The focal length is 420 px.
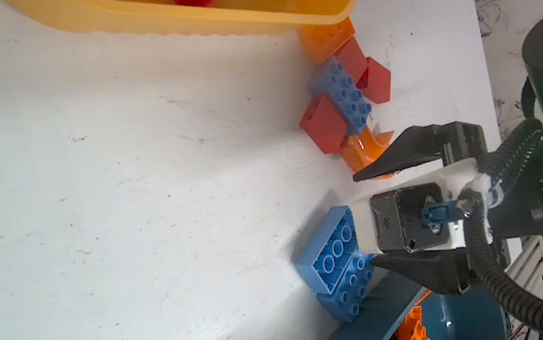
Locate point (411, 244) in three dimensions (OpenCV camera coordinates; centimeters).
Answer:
(7.4, 3.7, 21.3)

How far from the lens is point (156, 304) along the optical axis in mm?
262

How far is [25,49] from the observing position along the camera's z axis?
9.19 inches

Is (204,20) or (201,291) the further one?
(201,291)

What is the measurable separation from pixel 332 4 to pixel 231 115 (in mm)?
114

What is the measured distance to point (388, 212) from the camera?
21.5 centimetres

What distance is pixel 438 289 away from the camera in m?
0.276

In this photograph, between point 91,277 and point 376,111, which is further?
point 376,111

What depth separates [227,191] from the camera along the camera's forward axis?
0.996 ft

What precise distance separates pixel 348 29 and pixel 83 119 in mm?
251

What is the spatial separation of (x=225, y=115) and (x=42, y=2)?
0.133 meters

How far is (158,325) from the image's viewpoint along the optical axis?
26.2cm

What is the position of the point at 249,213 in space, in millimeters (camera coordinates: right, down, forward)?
(-14, 30, 315)

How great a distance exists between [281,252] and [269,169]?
0.062 metres

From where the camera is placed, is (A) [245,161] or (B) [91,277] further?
(A) [245,161]

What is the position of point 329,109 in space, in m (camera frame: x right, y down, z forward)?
(0.052, -0.049, 0.363)

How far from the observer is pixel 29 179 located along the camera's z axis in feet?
0.749

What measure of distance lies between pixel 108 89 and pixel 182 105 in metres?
0.047

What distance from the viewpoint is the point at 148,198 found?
0.875ft

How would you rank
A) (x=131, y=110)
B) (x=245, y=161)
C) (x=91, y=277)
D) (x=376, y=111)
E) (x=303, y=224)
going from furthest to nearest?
1. (x=376, y=111)
2. (x=303, y=224)
3. (x=245, y=161)
4. (x=131, y=110)
5. (x=91, y=277)

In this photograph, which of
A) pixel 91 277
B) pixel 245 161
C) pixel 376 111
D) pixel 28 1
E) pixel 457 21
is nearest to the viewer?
pixel 28 1

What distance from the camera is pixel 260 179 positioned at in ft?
1.065

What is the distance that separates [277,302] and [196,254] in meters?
0.079
